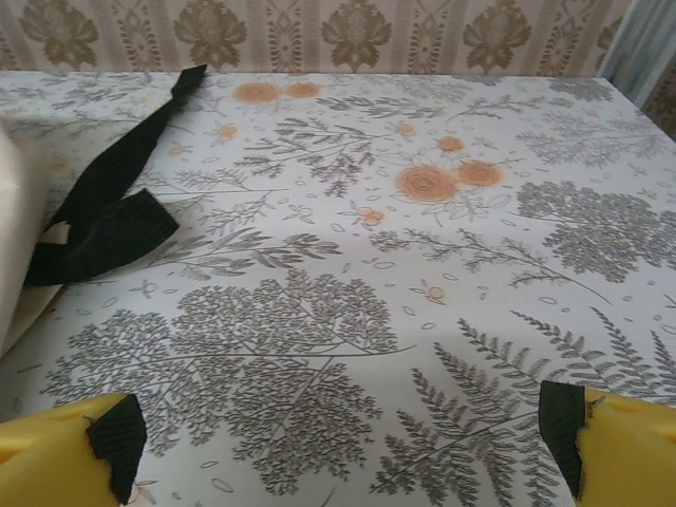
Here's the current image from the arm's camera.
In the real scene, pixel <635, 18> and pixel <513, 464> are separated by 44.3cm, point to point.
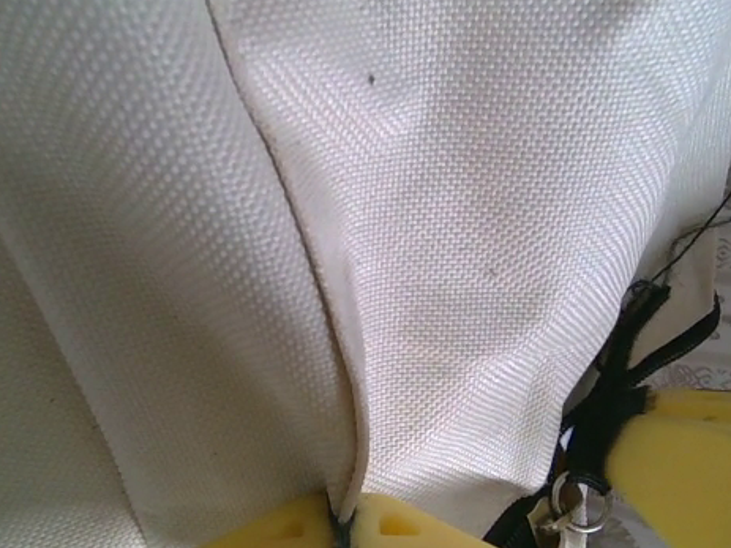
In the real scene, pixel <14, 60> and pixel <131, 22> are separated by 1.3cm, point to point.
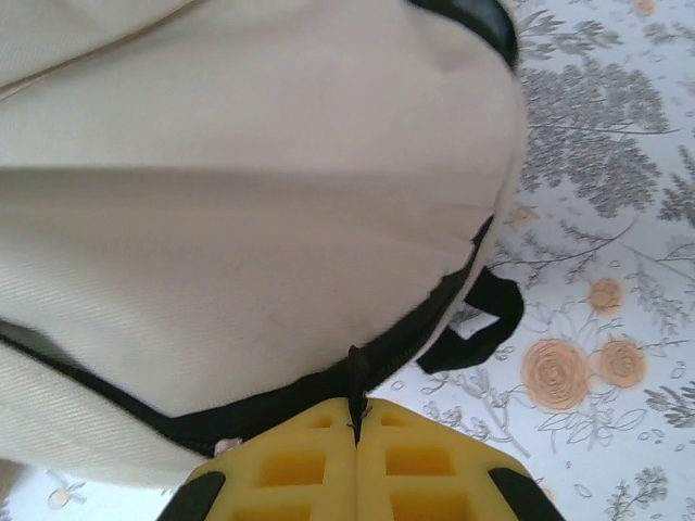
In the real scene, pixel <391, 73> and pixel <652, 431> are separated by 24.0cm, point to point.
